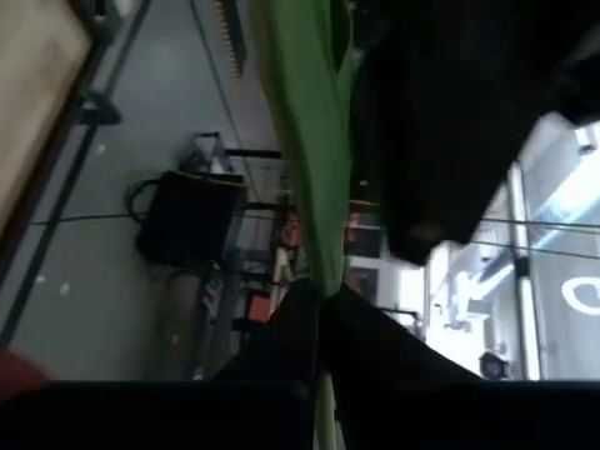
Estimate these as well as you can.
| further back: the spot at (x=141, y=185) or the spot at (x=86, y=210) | The spot at (x=141, y=185) |
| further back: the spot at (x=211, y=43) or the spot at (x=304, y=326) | The spot at (x=211, y=43) |
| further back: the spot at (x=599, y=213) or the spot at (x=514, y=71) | The spot at (x=599, y=213) |
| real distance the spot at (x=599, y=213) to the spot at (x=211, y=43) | 10 feet |
